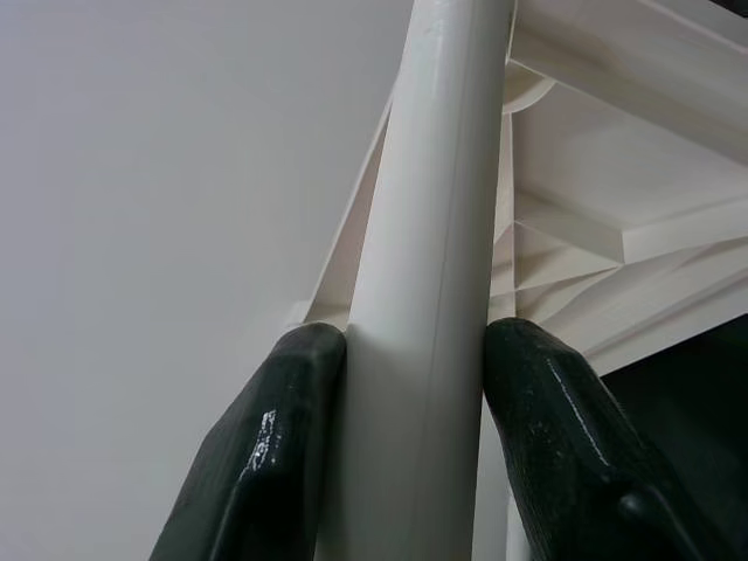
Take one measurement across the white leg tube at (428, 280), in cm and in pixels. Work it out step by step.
Real size: about 2.7 cm
Edges: (359, 275), (488, 285)
Size in pixels = sqrt((488 - 359)^2 + (285 - 275)^2) = 129 px
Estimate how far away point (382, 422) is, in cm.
8.3
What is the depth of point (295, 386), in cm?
6.9
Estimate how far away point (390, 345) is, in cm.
9.0
